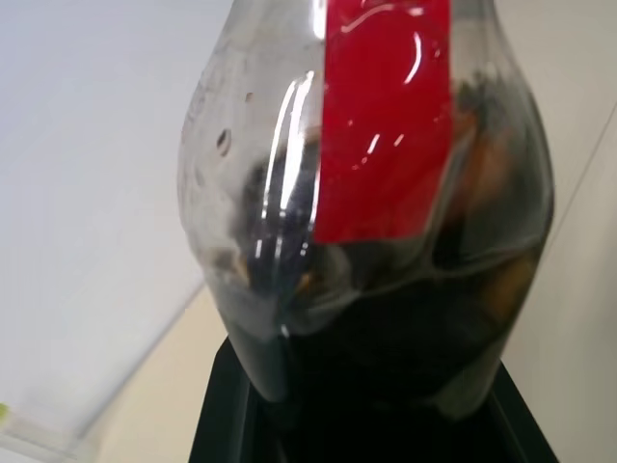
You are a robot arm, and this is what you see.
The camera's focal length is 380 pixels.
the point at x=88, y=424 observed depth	19.2 in.
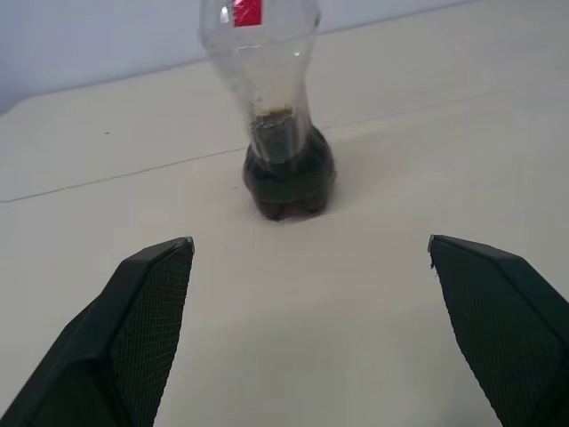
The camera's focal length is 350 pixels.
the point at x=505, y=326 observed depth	2.7 in.
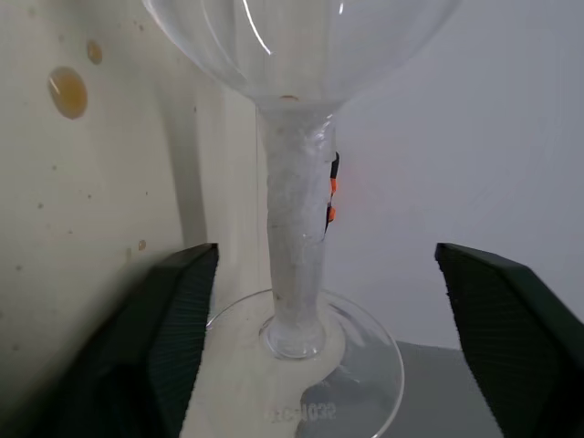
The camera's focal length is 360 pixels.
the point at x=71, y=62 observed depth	2.8 in.
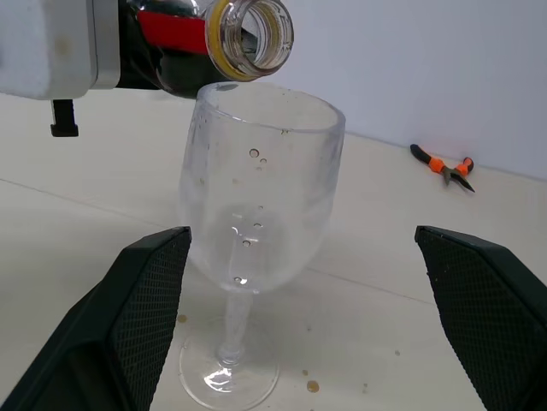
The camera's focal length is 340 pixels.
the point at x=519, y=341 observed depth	2.4 in.
